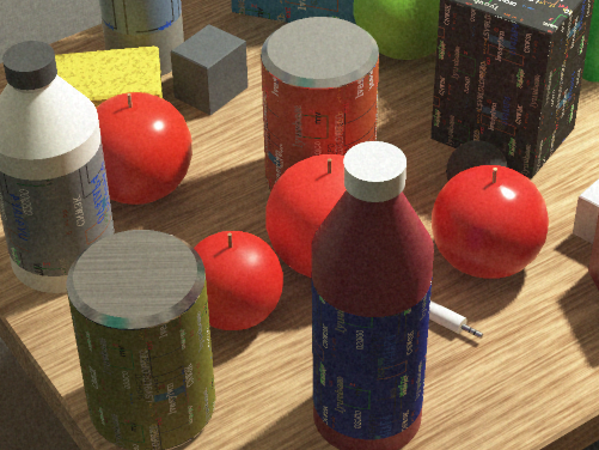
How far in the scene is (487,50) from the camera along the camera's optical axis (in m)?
0.909

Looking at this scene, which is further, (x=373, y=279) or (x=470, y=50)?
(x=470, y=50)

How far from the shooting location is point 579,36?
0.920 meters

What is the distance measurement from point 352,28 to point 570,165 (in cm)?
18.5

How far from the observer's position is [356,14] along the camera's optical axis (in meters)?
1.030

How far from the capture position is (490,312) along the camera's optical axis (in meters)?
0.863

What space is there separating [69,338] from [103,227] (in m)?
0.072

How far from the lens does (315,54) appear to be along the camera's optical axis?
2.871ft

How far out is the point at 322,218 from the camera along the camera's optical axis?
32.89 inches

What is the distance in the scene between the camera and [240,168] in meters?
0.966

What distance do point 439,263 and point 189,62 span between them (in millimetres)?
236

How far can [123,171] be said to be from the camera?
895 millimetres

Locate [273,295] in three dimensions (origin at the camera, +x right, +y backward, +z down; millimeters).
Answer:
(-16, -831, 41)

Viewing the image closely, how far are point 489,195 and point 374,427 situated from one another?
16.7 cm

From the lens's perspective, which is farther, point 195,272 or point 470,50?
point 470,50

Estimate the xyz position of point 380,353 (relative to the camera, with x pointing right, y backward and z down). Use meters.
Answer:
(0.042, -0.726, 0.066)

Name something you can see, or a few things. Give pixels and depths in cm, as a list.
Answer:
- bottle (371, 308): 70.3 cm
- block (209, 70): 98.2 cm
